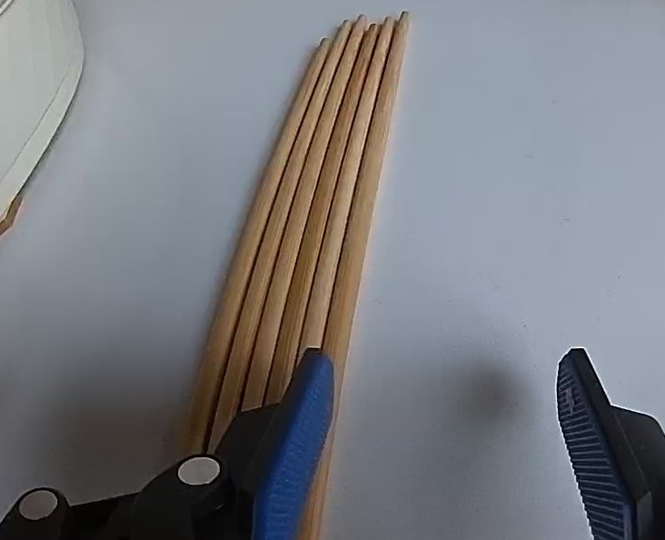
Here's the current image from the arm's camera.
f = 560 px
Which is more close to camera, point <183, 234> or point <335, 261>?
Point <335, 261>.

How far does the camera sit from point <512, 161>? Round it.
7 inches.

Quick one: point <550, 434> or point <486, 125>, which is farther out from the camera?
Point <486, 125>.

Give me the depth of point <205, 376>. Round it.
6 inches.

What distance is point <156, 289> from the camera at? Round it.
8 inches.

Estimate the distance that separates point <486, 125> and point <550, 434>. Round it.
4 inches.

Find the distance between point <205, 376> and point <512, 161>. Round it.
5 inches.

